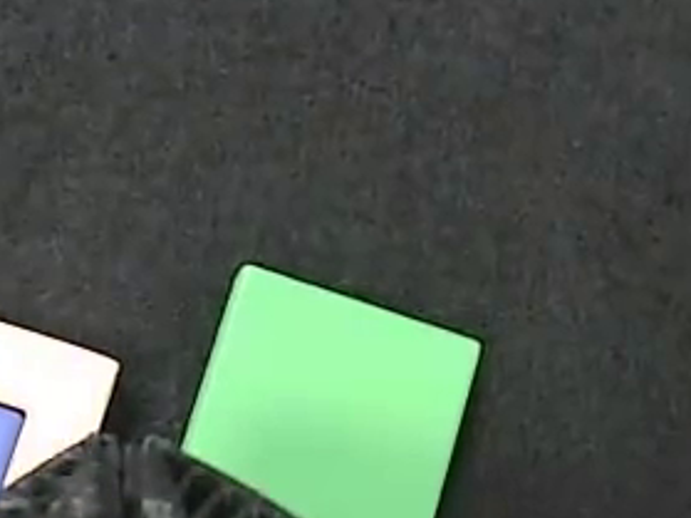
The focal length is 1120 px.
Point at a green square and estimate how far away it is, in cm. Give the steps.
Pixel: (333, 400)
Edges: (202, 382), (447, 464)
Apparent span = √((447 - 202)² + (464 - 382)²) = 258 px
Real span ≈ 3.5 cm
Depth = focal length · real span / apparent span = 1120 · 3.5 / 258 = 15.2 cm
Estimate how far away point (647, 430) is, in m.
0.166
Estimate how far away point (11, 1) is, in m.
0.166
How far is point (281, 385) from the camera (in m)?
0.153
